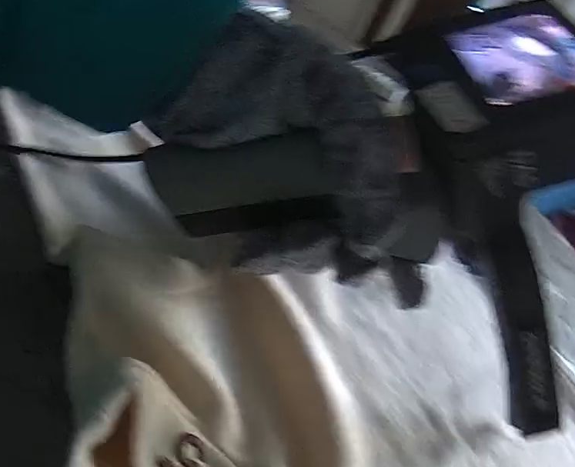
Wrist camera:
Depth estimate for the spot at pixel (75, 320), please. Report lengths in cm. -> 21.5 centimeters, roughly.
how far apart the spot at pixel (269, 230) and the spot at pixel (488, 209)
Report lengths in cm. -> Roughly 7.8 centimeters in a straight line.
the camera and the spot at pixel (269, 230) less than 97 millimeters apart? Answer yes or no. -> No
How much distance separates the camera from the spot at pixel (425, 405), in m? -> Looks like 0.271 meters.
